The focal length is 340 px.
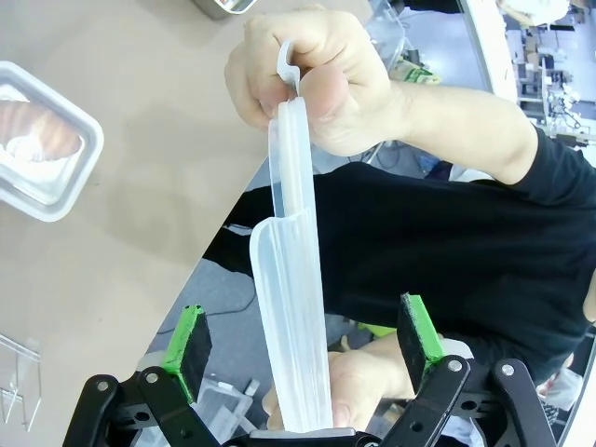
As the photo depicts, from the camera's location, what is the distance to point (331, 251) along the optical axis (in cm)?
63.0

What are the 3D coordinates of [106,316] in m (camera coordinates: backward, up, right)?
(-0.435, -0.125, -0.281)

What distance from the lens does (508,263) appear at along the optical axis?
431 millimetres

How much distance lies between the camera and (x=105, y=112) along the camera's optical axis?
387 mm

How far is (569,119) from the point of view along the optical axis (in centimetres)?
323.1

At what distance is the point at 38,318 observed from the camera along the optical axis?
36.0 cm

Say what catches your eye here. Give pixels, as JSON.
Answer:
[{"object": "clear plastic snap lid", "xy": [293, 308]}]

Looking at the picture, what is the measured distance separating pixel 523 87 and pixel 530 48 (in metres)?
0.612

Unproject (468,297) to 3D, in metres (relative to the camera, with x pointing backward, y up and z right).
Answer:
(-0.457, -0.099, 0.256)

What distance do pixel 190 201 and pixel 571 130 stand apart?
4767 millimetres

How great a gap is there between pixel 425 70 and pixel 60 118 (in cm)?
206.9

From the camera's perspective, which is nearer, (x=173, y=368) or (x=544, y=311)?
(x=173, y=368)

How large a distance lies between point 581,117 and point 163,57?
484.8cm

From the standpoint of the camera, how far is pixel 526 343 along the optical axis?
392 millimetres

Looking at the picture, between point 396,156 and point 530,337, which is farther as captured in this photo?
point 396,156

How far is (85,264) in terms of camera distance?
1.326 ft

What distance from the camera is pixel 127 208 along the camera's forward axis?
0.436m

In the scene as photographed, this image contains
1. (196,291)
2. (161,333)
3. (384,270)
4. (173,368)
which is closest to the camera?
(173,368)
